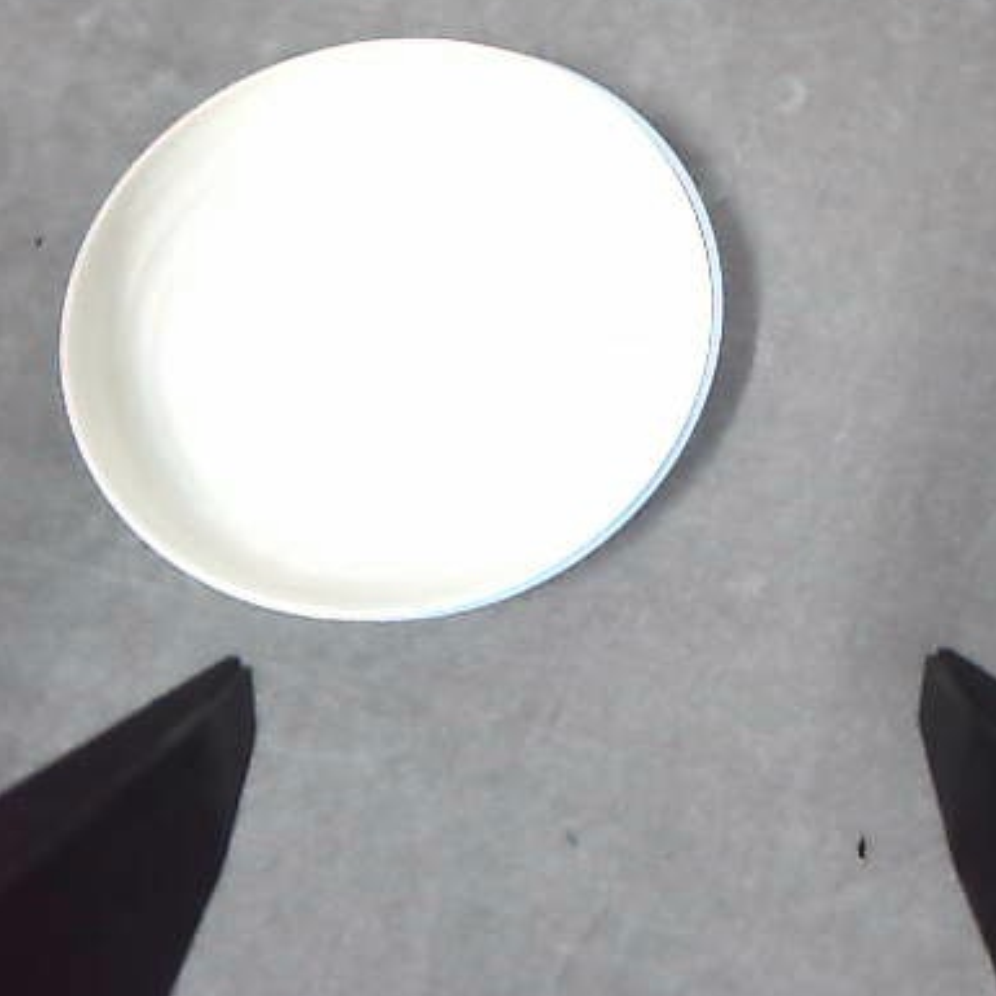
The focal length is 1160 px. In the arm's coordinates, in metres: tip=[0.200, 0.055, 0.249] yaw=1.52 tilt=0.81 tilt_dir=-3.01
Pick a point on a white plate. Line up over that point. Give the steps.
White plate: at (391, 319)
Where the gripper would land: (730, 850)
Gap right in the picture ≈ -0.107 m
Gap up in the picture ≈ 0.166 m
Picture right, in the arm's axes = (cos(yaw), sin(yaw)) = (cos(1.52), sin(1.52)) = (0.051, 0.999)
Picture up, in the arm's axes = (-sin(yaw), cos(yaw)) = (-0.999, 0.051)
Move = gap right × picture right + gap up × picture up = -0.107 × (0.051, 0.999) + 0.166 × (-0.999, 0.051) = (-0.171, -0.098) m
New position = tip + move = (0.200, 0.055) + (-0.171, -0.098) = (0.029, -0.043) m
Length of the move = √((-0.171)² + (-0.098)²) = 0.197 m
Lined up already (within 0.02 m)? 0.197 ≥ 0.02, so no
